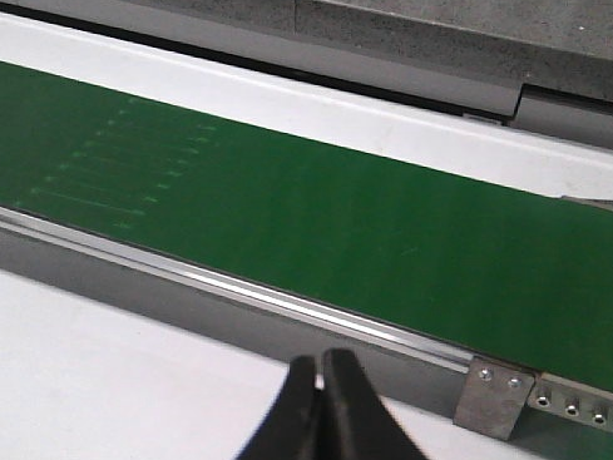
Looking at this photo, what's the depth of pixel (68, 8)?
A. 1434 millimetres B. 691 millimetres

B

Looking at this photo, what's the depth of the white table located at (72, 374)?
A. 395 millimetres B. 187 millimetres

A

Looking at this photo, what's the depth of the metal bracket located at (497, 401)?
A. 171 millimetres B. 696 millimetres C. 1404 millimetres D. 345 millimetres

D

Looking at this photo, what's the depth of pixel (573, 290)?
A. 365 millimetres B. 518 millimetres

A

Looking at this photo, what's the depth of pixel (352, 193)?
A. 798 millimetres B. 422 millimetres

B

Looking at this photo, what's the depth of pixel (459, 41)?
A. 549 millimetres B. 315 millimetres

A

